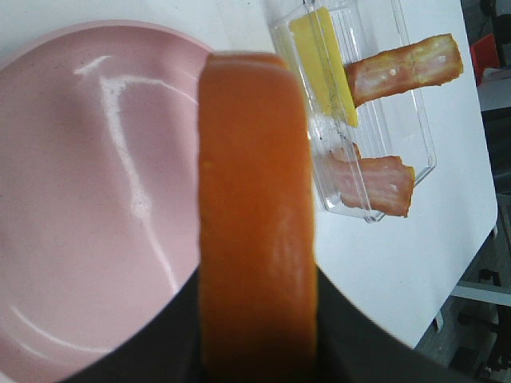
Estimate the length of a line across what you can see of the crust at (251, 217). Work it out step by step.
Actual span ≈ 2.0 cm
Opposite edges: (200, 217), (314, 217)
Apparent span = 314 − 200 = 114 px
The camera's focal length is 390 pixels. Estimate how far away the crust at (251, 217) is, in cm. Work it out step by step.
Distance = focal length × actual span / apparent span = 390 × 2.0 / 114 = 6.8 cm
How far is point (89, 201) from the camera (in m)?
0.219
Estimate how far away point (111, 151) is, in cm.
22.8
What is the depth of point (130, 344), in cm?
7.1
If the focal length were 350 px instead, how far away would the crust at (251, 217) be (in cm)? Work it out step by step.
Distance = focal length × actual span / apparent span = 350 × 2.0 / 114 = 6.1 cm
